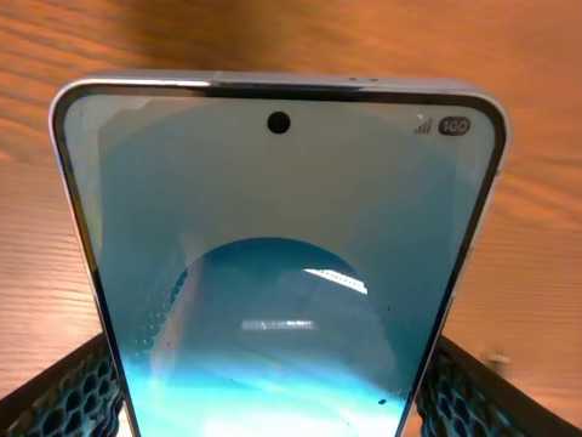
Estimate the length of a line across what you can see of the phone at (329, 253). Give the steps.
Actual size ≈ 7.1 cm
Edges: (84, 253), (468, 253)
Size in the image = 468 − 84 = 384 px
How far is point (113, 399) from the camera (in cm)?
9.2
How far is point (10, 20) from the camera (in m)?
0.200
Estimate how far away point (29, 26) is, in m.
0.203
